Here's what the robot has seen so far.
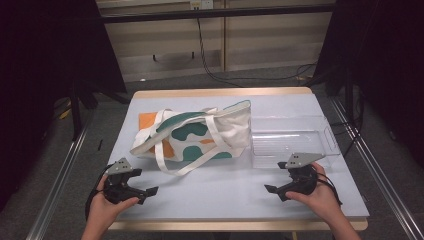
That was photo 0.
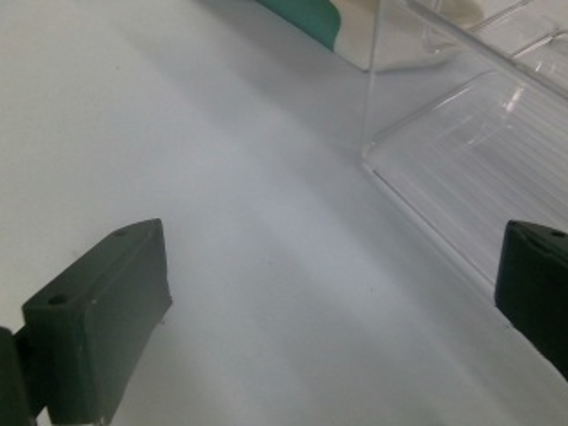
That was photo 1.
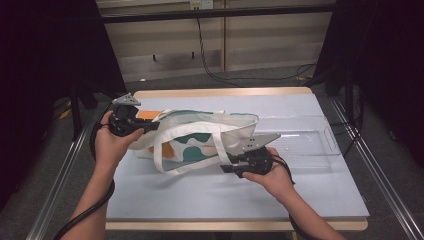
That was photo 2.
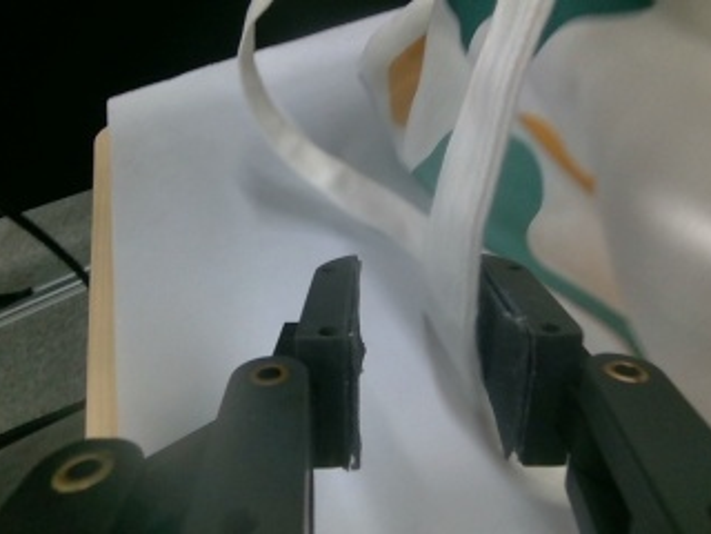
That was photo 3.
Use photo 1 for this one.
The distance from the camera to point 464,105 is 18 centimetres.
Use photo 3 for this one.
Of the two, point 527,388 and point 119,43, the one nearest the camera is point 527,388.
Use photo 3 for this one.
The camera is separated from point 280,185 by 30 centimetres.
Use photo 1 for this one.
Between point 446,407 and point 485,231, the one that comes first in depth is point 446,407.
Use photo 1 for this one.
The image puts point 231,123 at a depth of 19 centimetres.
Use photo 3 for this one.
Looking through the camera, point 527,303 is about 8 centimetres away.
